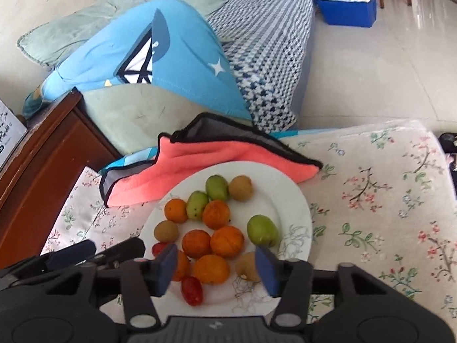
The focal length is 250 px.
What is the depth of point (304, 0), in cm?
89.8
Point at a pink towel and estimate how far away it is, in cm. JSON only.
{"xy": [178, 161], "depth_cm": 33.3}
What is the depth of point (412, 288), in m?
0.147
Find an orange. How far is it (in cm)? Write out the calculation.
Position in the image: (211, 269)
Edges: (210, 254), (210, 284)
Apparent size = 284 - 254 = 30 px
Real size ≈ 2.8 cm
Distance = focal length × real size / apparent size = 250 × 2.8 / 30 = 23.3 cm
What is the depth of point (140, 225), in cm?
33.8
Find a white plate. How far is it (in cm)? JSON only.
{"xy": [278, 199], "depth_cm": 25.1}
